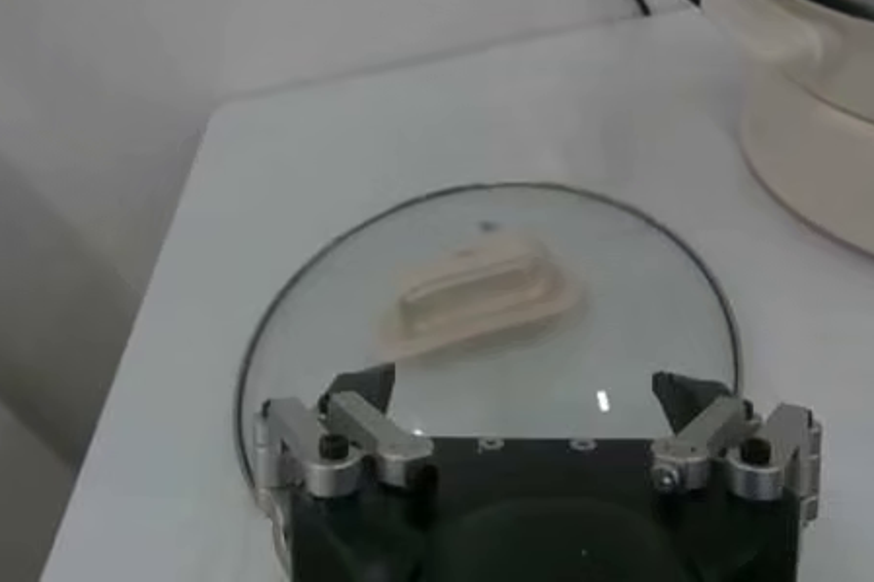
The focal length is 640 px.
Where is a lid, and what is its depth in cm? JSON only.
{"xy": [530, 294], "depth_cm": 34.7}
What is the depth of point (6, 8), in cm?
55.8
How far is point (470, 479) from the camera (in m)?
0.147
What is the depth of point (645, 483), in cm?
14.7
